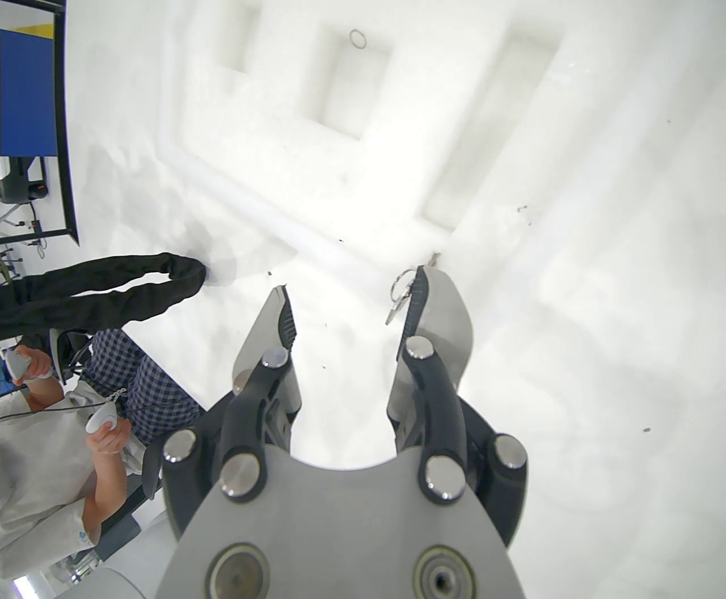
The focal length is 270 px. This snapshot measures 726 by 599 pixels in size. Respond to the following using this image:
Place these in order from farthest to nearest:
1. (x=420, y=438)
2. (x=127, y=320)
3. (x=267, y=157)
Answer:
(x=127, y=320) > (x=267, y=157) > (x=420, y=438)

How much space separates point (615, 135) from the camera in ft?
0.336

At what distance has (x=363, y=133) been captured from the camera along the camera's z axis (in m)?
0.156

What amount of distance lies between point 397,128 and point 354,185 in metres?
0.040

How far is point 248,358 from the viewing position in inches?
3.61

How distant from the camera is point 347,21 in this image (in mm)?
139

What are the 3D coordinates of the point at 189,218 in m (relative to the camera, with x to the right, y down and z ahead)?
(-0.182, -0.075, 0.299)

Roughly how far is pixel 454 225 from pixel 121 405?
96.8 cm

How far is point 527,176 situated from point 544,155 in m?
0.011

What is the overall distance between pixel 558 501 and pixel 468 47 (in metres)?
0.309

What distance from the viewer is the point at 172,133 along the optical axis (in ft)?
0.701

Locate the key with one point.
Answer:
(397,300)

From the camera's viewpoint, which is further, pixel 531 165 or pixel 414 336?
pixel 531 165

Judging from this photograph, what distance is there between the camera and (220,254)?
0.291 meters

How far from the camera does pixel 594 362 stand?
15.7cm

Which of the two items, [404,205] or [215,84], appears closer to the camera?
[404,205]

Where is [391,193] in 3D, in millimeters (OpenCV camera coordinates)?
(23, -54, 156)

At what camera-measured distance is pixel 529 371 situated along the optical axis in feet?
0.581
